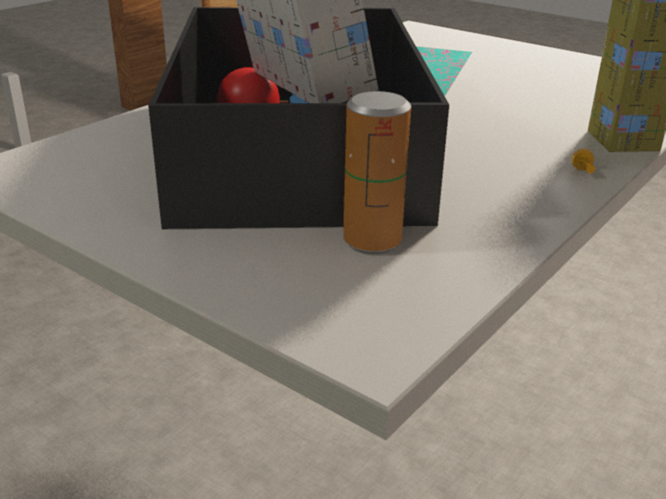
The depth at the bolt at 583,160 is 0.83 m.
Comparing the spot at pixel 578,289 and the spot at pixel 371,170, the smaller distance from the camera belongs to the spot at pixel 371,170.
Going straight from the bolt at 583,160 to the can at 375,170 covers 0.31 m.
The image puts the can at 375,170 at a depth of 0.63 m.
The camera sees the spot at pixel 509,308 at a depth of 0.63 m.
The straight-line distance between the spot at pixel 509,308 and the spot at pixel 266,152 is 0.25 m.
